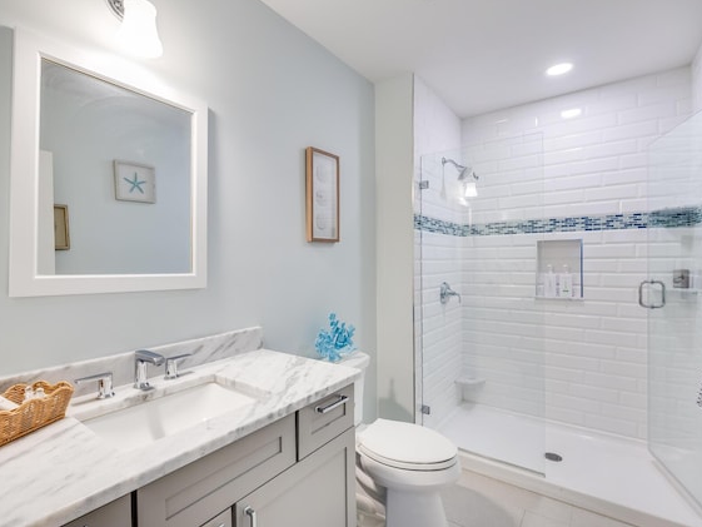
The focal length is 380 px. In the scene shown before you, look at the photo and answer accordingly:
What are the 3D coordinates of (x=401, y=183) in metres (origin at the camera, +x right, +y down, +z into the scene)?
(0.32, -0.51, 2.41)

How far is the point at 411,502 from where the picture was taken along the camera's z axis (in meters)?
1.50

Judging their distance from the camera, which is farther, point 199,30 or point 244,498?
point 199,30

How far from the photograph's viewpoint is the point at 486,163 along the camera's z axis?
2.70m

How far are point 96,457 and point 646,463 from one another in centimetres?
287

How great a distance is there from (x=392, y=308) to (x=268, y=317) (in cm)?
98

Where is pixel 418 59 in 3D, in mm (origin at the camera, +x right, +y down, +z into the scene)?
(394, -1192, 2211)

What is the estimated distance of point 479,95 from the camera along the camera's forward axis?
271 cm

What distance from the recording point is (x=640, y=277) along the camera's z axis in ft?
8.30

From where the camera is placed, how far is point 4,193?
98 cm

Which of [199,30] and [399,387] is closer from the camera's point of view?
[199,30]

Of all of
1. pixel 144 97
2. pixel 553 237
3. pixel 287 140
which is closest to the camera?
pixel 144 97

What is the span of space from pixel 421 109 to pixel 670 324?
6.41 ft

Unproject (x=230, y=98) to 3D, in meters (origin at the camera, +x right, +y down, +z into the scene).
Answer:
(-0.50, -0.68, 1.55)

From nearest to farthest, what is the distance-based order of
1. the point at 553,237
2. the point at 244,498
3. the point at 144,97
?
the point at 244,498
the point at 144,97
the point at 553,237

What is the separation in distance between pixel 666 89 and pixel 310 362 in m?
2.79

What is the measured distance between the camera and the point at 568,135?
273 cm

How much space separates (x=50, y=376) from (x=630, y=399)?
3.15 m

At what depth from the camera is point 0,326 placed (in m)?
0.97

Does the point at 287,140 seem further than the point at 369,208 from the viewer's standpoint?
No

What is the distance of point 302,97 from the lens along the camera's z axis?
1910mm

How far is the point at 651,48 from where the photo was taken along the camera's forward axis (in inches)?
83.7

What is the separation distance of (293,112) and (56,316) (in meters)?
1.31
